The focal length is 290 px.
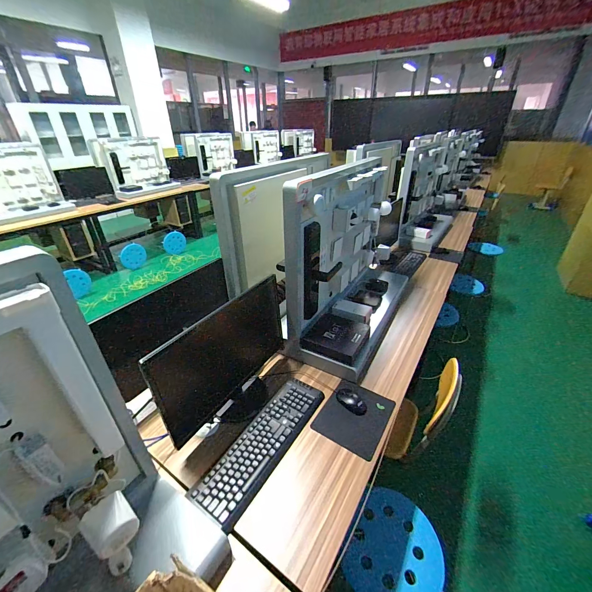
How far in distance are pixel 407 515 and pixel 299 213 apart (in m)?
1.051

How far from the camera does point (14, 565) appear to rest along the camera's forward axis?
16.80 inches

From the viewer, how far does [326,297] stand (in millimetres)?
1343

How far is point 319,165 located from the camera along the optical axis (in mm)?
1540

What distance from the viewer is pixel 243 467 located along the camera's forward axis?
0.778m

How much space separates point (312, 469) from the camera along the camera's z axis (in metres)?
0.803

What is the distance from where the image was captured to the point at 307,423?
2.981 feet

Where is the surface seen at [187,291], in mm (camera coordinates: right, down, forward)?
(-388, -15, 1032)

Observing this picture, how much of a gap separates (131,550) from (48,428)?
0.328 metres

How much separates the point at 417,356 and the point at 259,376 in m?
0.661

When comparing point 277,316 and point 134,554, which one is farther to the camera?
point 277,316

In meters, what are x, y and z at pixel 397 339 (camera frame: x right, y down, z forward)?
(0.441, 0.189, 1.252)

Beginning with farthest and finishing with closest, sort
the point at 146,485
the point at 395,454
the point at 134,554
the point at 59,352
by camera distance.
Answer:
the point at 395,454 > the point at 146,485 > the point at 134,554 > the point at 59,352

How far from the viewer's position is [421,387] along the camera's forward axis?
1.851m

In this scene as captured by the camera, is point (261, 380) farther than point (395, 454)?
No

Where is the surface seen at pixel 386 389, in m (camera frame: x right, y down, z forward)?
(0.333, 0.341, 1.055)

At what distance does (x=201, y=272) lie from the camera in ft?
3.515

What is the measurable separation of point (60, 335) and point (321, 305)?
102.8cm

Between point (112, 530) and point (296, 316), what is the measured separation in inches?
29.75

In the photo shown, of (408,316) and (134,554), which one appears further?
(408,316)

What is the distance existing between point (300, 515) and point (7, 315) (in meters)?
0.734

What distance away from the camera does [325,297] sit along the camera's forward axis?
52.96 inches

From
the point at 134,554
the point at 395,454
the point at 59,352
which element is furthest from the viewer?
the point at 395,454
